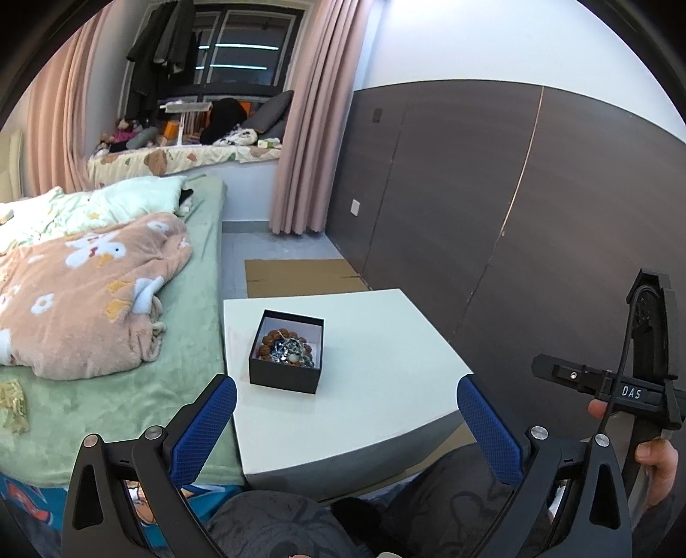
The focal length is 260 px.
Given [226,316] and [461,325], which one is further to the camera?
[461,325]

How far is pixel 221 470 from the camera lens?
247 millimetres

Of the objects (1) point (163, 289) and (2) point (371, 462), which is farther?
(1) point (163, 289)

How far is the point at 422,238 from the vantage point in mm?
1085

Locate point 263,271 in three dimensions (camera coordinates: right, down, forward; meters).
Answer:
(-0.472, -0.159, 1.463)

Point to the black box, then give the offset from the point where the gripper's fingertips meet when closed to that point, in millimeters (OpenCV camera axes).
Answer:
(286, 352), offset (-92, 50, 274)

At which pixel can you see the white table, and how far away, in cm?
[386,365], 46.1 cm

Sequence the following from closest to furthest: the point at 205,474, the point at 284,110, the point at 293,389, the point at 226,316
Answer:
1. the point at 205,474
2. the point at 293,389
3. the point at 226,316
4. the point at 284,110

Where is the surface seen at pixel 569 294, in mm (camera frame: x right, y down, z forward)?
(610, -12, 528)

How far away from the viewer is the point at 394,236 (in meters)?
1.268

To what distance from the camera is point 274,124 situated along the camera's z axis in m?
1.623

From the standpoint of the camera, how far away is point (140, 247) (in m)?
0.499

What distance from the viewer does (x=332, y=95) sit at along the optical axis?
1374 mm

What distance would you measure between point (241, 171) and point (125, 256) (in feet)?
4.581

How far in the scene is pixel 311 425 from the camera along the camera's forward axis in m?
0.333

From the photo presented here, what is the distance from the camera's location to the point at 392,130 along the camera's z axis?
117.0cm

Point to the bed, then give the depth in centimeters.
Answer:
(129, 365), 30.3 centimeters

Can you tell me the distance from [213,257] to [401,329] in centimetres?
53.4

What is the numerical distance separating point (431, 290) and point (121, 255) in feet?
3.485

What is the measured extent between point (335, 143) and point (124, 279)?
64.09 inches
